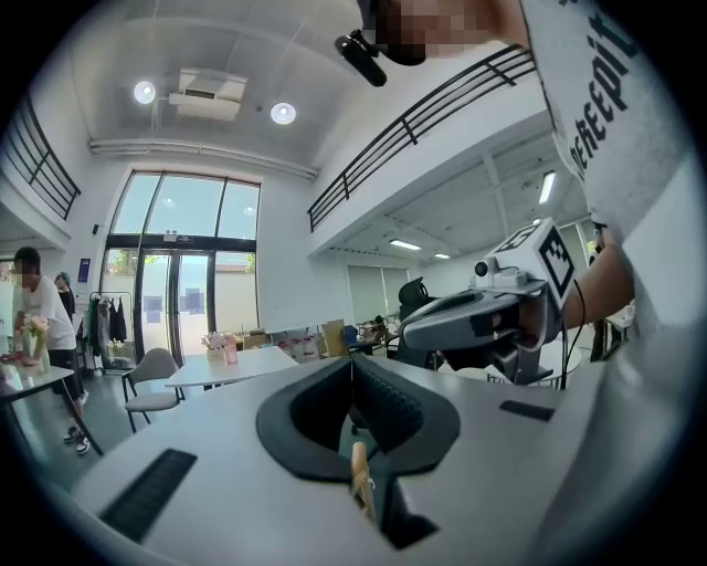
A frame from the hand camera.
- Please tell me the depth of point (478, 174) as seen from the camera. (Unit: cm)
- 185.8 centimeters
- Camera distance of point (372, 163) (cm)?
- 242.9 centimeters
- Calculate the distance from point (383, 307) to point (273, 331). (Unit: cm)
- 370.5 centimeters
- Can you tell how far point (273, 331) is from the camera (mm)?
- 2838 millimeters
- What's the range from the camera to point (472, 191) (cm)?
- 228.7 centimeters
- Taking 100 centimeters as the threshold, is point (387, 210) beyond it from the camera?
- yes
